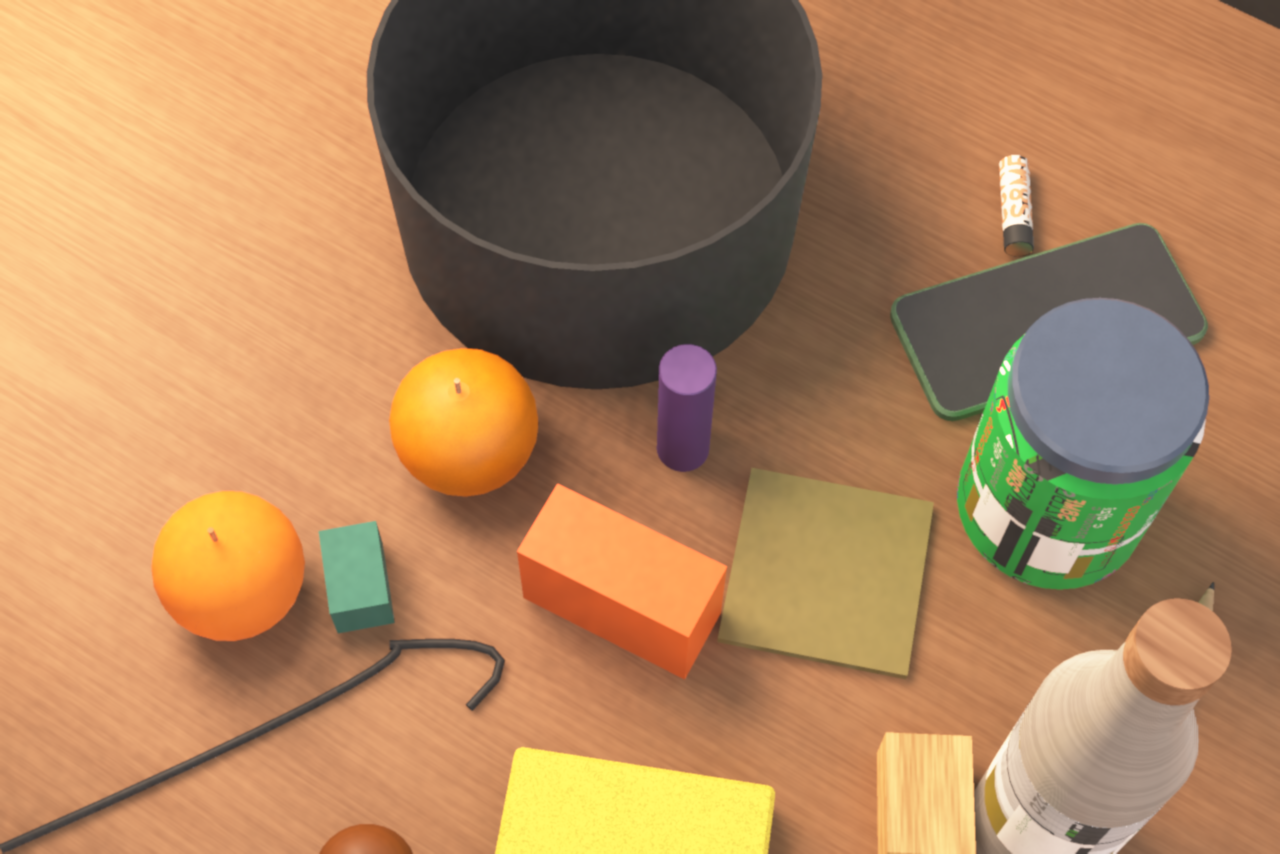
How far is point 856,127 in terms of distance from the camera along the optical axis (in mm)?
959

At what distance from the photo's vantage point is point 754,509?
862 mm

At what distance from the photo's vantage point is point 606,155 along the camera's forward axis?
94.6cm

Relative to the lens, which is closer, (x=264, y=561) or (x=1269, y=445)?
(x=264, y=561)

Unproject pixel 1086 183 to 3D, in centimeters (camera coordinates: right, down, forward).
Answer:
(22.2, -12.1, 94.5)

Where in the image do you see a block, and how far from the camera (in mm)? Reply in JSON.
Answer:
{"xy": [621, 580], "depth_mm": 793}

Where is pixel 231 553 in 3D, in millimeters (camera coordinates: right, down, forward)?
(-171, 53, 793)

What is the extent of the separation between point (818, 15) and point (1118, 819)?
47.9 cm

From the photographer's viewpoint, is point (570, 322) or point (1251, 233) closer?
point (570, 322)

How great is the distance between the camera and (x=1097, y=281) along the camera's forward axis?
911 millimetres

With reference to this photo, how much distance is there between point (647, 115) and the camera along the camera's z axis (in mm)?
956

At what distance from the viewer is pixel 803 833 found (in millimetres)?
803

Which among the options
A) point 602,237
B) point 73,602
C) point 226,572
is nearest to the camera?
point 226,572

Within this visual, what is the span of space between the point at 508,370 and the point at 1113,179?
0.328 m

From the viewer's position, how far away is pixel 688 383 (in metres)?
0.805

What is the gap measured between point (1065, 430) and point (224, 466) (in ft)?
1.252

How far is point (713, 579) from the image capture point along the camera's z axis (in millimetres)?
793

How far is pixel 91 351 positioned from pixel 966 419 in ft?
1.360
